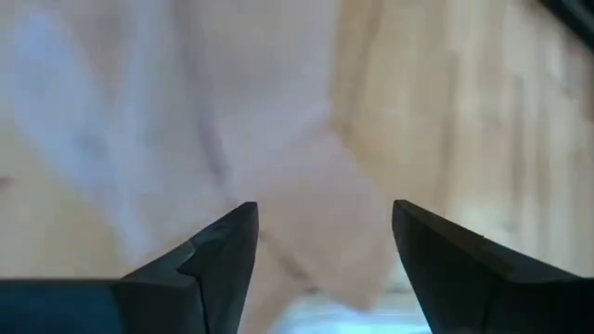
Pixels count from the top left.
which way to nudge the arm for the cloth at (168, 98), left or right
left
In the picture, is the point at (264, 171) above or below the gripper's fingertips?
above
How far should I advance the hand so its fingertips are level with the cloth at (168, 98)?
73 mm
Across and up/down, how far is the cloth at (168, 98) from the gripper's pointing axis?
left by 82 mm, up by 33 mm
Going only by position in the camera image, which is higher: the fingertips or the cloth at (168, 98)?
the cloth at (168, 98)
